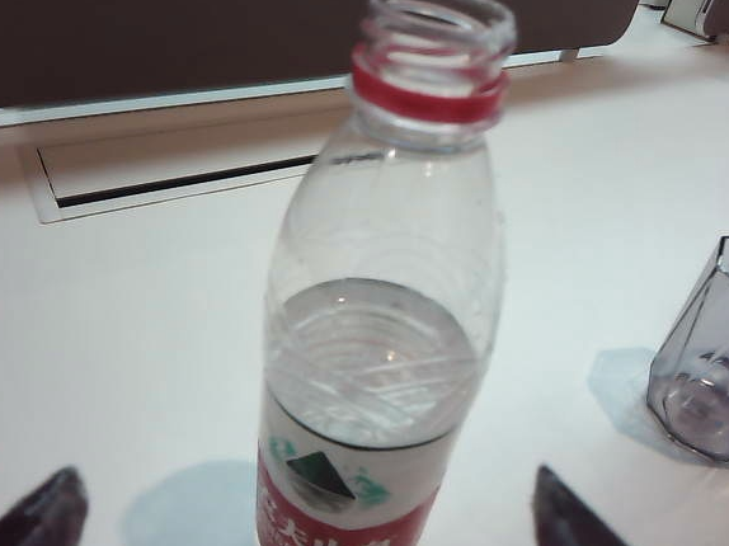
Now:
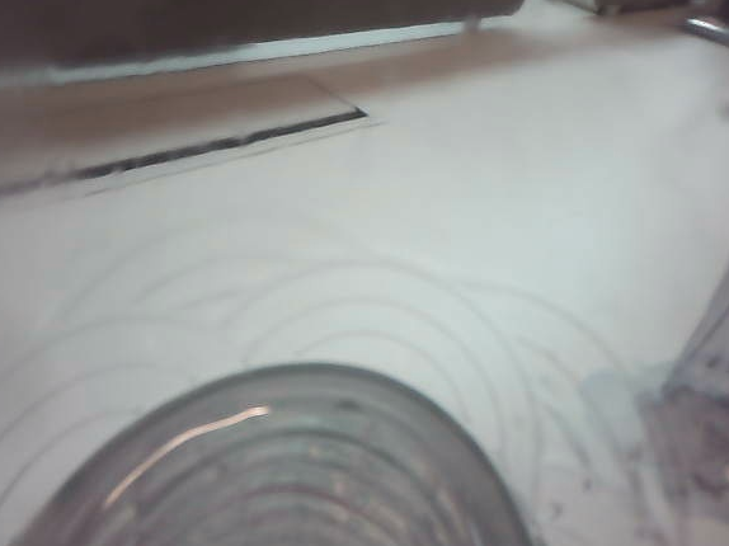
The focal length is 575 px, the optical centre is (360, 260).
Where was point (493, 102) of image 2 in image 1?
[579, 127]
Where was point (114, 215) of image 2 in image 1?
[270, 202]
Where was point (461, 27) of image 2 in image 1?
[560, 55]
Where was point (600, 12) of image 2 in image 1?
[712, 39]
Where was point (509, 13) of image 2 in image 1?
[609, 43]
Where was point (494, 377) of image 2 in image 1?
[531, 339]
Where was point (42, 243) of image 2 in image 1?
[225, 217]
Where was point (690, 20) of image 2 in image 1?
out of view
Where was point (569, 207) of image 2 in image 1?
[626, 222]
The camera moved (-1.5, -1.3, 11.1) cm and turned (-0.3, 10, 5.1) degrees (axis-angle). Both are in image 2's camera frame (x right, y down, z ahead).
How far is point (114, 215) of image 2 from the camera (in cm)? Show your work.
Match in image 1: (270, 202)
Lens distortion: small
Without the rotation = (270, 202) rotated by (0.3, -10, -5.1) degrees = (158, 209)
Disparity in x = 158 - 114 = 44 px
Pixels from centre = 158 - 360 = -202 px
Depth = (focal length * move right - pixels from centre * move ahead) / disparity = (575 * (-1.5) - (-202) * 11.1) / 44 = (-862.5 - (-2242.2)) / 44 = 1379.7 / 44 = 31.4 cm
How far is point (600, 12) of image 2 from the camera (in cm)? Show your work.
Match in image 1: (712, 39)
Lens distortion: small
Without the rotation = (712, 39) rotated by (0.3, -10, -5.1) degrees = (568, 30)
Disparity in x = 568 - 600 = -32 px
Pixels from centre = 568 - 360 = 208 px
Depth = (focal length * move right - pixels from centre * move ahead) / disparity = (575 * (-1.5) - 208 * 11.1) / (-32) = (-862.5 - 2308.8) / (-32) = -3171.3 / (-32) = 99.1 cm
